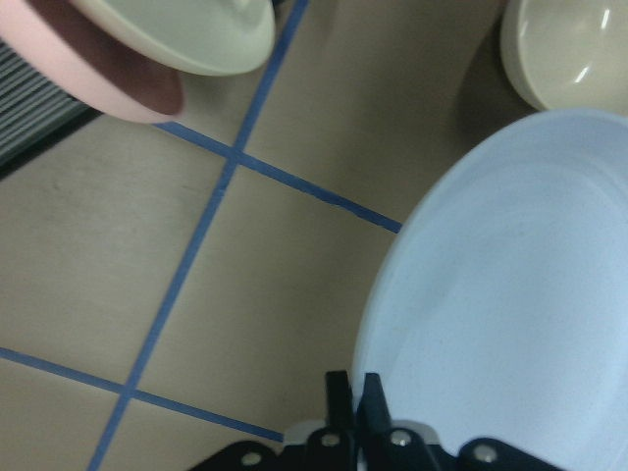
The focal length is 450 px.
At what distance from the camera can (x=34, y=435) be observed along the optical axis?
420 mm

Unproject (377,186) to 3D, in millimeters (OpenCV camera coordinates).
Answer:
(55, -45, 410)

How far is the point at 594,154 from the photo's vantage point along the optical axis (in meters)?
0.190

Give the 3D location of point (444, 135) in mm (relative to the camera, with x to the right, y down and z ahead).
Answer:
(115, -91, 407)

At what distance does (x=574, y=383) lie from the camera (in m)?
0.221

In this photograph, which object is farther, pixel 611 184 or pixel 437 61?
pixel 437 61

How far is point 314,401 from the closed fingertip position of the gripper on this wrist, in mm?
316

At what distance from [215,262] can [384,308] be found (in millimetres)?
257

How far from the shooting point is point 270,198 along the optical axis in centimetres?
39.8

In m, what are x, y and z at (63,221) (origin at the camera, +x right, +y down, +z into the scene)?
(-0.209, -0.013, 0.375)

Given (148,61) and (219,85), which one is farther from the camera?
(219,85)

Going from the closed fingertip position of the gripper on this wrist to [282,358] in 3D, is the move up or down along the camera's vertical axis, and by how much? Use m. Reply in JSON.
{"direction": "down", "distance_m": 0.060}

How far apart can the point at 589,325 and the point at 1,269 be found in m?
0.425

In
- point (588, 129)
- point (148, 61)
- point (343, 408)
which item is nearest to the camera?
point (343, 408)

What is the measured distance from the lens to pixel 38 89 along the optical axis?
0.330 m

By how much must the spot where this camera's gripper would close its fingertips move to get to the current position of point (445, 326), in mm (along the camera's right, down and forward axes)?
(42, -20, 33)

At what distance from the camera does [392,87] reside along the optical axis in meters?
0.389

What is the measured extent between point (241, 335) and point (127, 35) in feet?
0.936

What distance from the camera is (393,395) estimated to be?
18.3 centimetres

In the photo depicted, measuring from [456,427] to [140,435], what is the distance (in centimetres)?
34.6

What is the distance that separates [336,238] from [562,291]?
22.8 centimetres

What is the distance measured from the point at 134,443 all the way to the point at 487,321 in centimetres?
37.9

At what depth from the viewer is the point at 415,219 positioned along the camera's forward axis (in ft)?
0.556

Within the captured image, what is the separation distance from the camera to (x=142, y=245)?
0.391 meters

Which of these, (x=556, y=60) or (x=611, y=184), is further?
(x=556, y=60)

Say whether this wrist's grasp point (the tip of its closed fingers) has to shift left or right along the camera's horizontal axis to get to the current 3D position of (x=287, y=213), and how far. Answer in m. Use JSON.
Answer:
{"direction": "left", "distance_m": 0.039}

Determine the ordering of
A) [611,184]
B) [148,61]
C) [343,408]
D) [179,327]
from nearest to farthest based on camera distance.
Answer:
[343,408] < [611,184] < [148,61] < [179,327]
